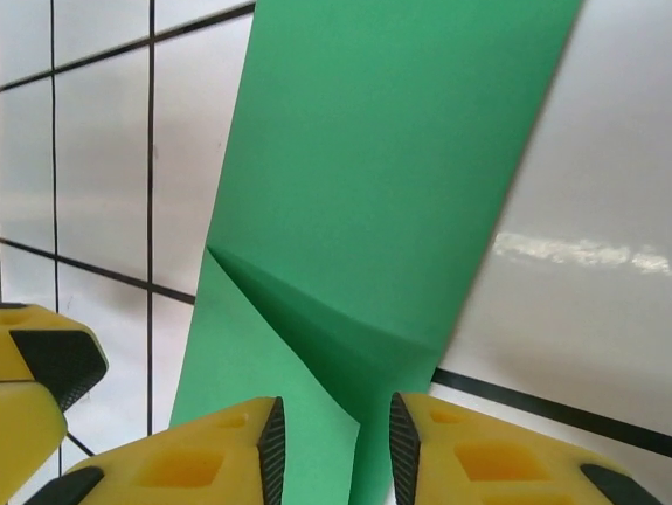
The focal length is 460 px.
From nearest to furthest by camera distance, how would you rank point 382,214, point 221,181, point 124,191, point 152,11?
point 382,214 → point 221,181 → point 152,11 → point 124,191

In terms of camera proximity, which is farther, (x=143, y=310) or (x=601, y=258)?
(x=143, y=310)

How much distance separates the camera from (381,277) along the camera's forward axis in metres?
0.121

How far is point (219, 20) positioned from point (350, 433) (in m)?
0.139

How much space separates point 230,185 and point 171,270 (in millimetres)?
50

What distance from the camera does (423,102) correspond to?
11.0 cm

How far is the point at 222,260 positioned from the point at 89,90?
0.412ft

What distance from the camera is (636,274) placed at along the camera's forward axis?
8.6 centimetres

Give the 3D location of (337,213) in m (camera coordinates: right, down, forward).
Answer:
(0.000, -0.011, 0.129)

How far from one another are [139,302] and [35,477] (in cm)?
19.5

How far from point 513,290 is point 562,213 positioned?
19 mm

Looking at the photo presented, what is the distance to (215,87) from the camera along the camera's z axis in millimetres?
158

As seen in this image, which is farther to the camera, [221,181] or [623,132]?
[221,181]

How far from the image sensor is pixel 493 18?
9.9 centimetres

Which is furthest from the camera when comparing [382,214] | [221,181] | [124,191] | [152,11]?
[124,191]

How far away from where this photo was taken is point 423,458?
0.216ft

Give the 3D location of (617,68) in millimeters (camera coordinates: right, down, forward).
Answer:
(52, -34, 86)

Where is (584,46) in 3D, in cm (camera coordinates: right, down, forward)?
(4.8, -4.0, 8.9)

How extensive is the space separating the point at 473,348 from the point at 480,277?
0.055 ft

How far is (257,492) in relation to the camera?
67 mm

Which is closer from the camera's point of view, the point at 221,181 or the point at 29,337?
the point at 29,337

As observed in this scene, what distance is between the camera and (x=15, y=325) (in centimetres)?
13.1

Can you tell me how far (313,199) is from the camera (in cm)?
13.3
